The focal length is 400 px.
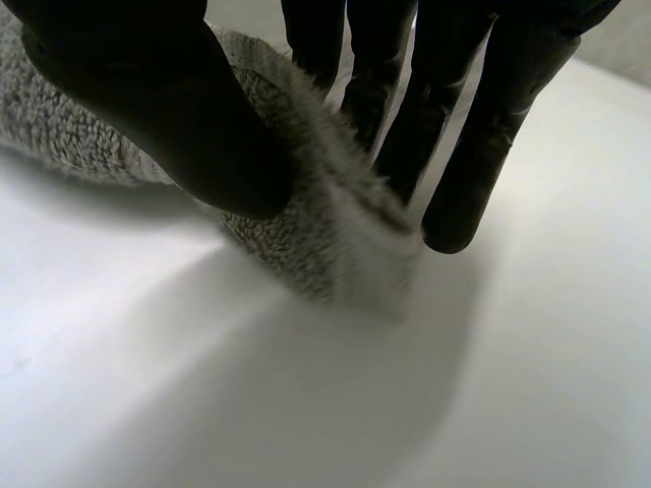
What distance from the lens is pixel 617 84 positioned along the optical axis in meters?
0.463

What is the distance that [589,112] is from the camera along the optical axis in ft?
1.323

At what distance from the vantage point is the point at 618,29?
1.586ft

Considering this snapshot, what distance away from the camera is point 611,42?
0.492 metres

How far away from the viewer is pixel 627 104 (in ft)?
1.415

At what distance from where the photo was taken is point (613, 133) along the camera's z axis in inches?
15.03

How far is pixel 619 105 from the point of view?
1.399ft

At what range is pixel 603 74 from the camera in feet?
1.574
